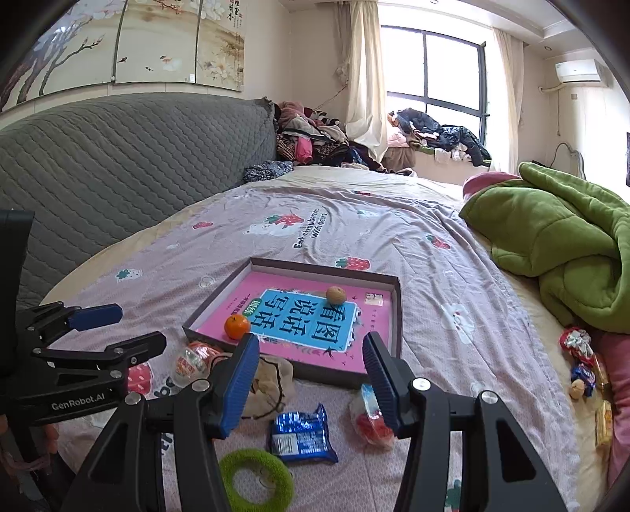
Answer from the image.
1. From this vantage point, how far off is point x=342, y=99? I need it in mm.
2100 mm.
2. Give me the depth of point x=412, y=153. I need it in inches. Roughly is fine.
The camera is 91 in from point x=412, y=153.
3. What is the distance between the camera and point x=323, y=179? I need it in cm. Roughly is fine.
Approximately 129 cm.
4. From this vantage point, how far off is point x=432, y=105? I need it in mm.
The camera is 2369 mm from point x=432, y=105.
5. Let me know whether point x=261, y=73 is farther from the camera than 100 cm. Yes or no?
Yes.
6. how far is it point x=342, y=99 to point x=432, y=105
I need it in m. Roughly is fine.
Around 1.39 m.
